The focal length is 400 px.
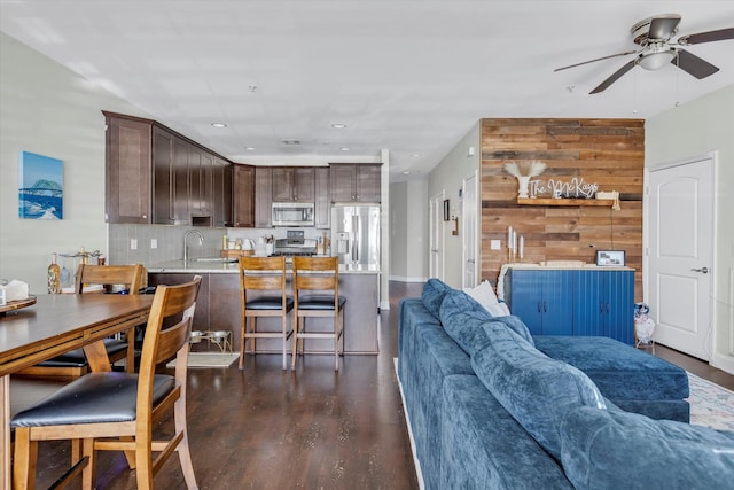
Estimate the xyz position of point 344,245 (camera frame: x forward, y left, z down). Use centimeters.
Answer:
(665, 37, 0)

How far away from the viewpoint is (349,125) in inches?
196

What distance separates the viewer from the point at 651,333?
4512 millimetres

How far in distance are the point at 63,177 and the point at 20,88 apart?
0.71m

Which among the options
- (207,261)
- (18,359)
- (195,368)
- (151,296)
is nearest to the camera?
(18,359)

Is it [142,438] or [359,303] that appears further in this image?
[359,303]

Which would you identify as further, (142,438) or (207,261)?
(207,261)

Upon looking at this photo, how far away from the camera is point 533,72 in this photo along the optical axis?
3438 millimetres

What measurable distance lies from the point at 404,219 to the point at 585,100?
20.2ft

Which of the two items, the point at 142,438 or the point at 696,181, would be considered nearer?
the point at 142,438

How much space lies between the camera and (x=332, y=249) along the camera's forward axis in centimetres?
666

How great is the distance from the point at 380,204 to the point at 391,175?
101 inches

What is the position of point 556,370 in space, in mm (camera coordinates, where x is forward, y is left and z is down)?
(976, -458, 302)

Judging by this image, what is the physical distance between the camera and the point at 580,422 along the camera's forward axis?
0.73 metres

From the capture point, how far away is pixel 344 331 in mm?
4109

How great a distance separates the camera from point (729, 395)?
3.14m

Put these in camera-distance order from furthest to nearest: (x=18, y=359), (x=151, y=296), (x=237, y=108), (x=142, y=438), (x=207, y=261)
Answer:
(x=207, y=261) → (x=237, y=108) → (x=151, y=296) → (x=142, y=438) → (x=18, y=359)

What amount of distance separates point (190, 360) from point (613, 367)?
3428 millimetres

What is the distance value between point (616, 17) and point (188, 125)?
179 inches

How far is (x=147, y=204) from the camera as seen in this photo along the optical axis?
4.03 metres

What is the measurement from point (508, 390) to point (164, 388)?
4.47 ft

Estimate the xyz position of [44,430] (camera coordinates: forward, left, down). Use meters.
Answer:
(1.39, 1.11, 0.64)

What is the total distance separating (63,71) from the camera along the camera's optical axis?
3332mm
